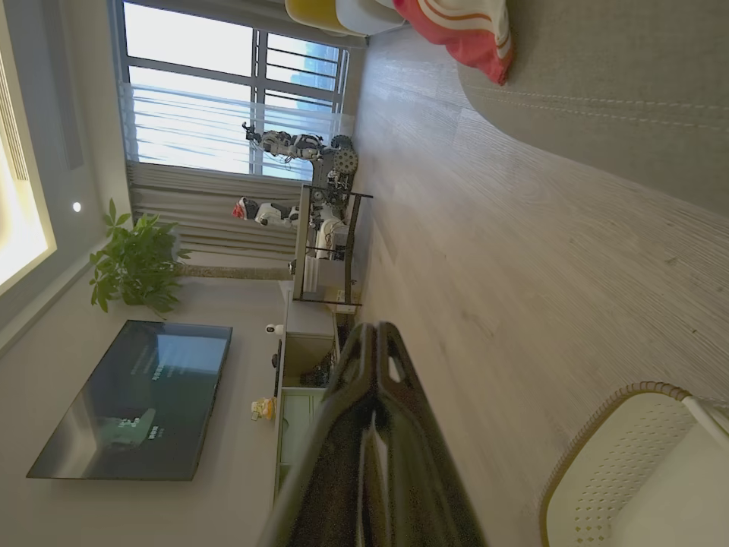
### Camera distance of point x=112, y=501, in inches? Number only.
75.0

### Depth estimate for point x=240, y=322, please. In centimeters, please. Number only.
304.8

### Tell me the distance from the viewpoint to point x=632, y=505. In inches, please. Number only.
18.1

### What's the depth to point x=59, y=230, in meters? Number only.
3.278

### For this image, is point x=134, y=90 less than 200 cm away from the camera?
No

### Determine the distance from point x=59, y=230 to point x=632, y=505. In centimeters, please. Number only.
414.9

